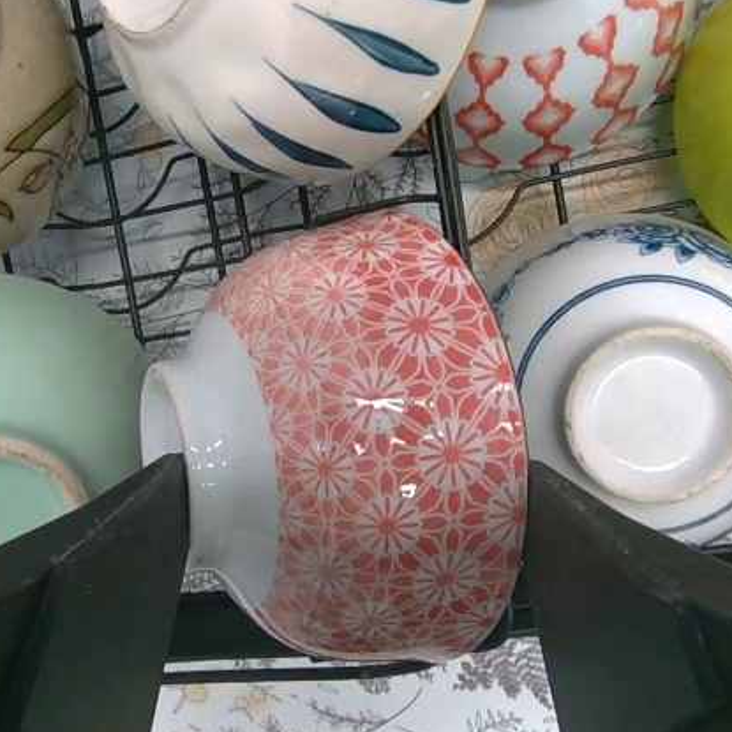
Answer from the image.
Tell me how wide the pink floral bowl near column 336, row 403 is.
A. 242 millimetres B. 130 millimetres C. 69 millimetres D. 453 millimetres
C.
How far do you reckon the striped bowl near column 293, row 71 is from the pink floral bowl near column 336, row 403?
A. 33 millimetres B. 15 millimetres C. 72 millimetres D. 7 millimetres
C.
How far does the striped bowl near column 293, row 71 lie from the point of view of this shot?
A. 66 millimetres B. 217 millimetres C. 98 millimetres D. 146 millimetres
D.
